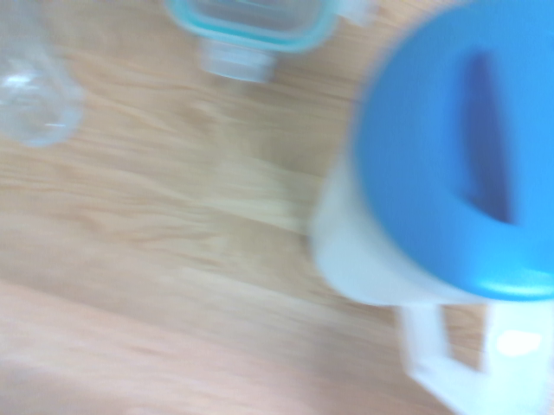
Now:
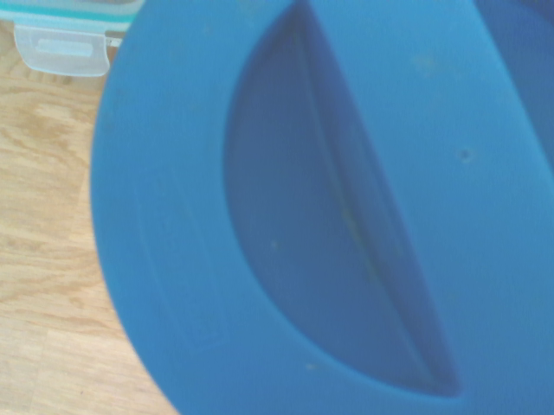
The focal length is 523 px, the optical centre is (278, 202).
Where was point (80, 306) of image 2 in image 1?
[211, 253]
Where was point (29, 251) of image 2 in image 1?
[176, 207]
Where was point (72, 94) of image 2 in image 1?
[219, 94]
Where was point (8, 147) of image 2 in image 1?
[168, 128]
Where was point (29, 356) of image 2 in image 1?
[169, 286]
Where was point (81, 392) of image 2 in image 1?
[206, 318]
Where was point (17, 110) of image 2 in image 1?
[177, 101]
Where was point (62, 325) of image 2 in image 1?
[196, 265]
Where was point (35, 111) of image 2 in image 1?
[191, 103]
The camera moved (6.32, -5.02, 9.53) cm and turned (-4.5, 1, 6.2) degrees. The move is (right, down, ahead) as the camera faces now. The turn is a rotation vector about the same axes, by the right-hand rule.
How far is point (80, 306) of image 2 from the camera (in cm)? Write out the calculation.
In image 1: (211, 253)
Lens distortion: small
Without the rotation = (211, 253) rotated by (4.5, -1, -6.2) degrees = (206, 219)
Disparity in x = 206 − 80 = 126 px
Pixels from centre = 206 − 278 = -72 px
Depth = (focal length × move right − pixels from centre × move ahead) ÷ disparity = (523 × 6.32 − (-72) × 9.53) ÷ 126 = (3305.36 − (-686.16)) ÷ 126 = 3991.52 ÷ 126 = 31.7 cm
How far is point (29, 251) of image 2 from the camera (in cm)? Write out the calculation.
In image 1: (176, 207)
Lens distortion: small
Without the rotation = (176, 207) rotated by (4.5, -1, -6.2) degrees = (165, 177)
Disparity in x = 165 − 29 = 136 px
Pixels from centre = 165 − 278 = -113 px
Depth = (focal length × move right − pixels from centre × move ahead) ÷ disparity = (523 × 6.32 − (-113) × 9.53) ÷ 136 = (3305.36 − (-1076.89)) ÷ 136 = 4382.25 ÷ 136 = 32.2 cm
